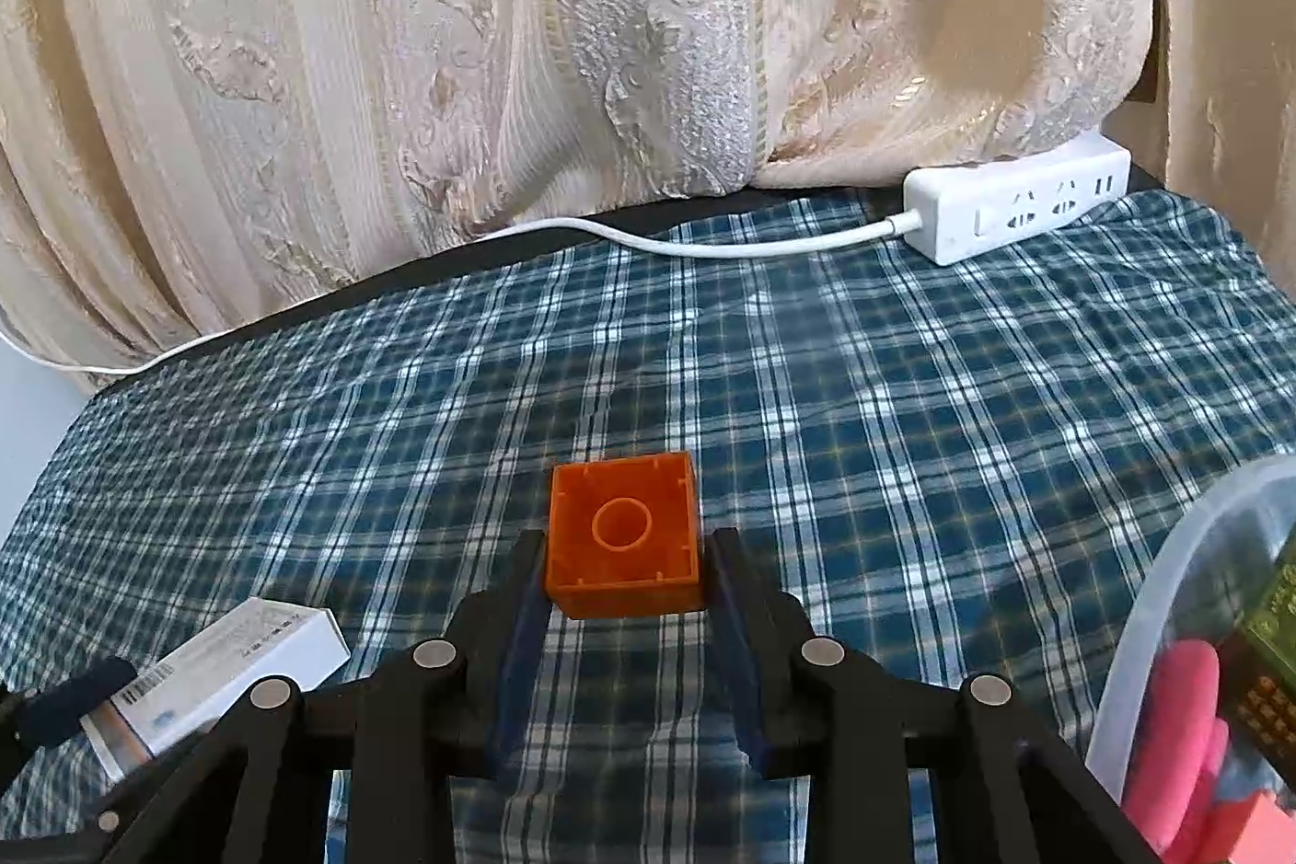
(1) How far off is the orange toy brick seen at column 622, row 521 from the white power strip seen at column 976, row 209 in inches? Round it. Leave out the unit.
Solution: 10
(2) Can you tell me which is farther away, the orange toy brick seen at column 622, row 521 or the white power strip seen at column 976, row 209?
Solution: white power strip
